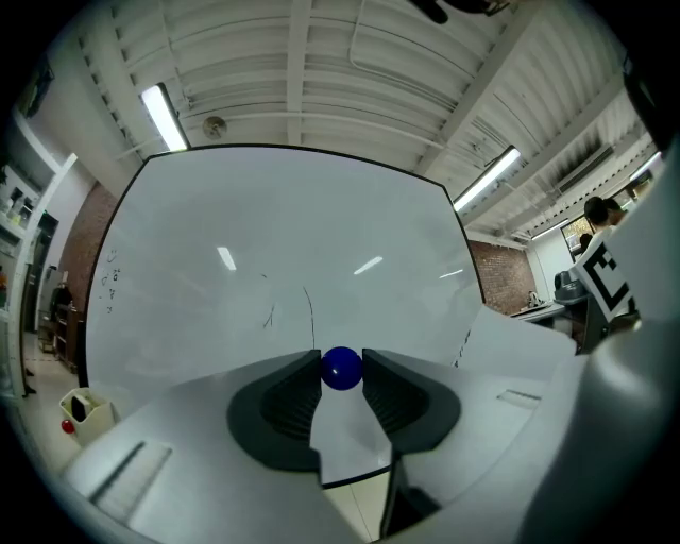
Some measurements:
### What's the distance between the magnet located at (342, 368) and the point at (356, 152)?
202.4 cm

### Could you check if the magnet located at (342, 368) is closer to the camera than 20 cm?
Yes

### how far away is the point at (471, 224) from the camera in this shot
275.3 cm

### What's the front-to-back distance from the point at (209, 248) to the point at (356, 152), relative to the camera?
127.7 cm

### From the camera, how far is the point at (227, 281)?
26.3 cm

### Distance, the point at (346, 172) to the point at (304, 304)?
39.9 cm

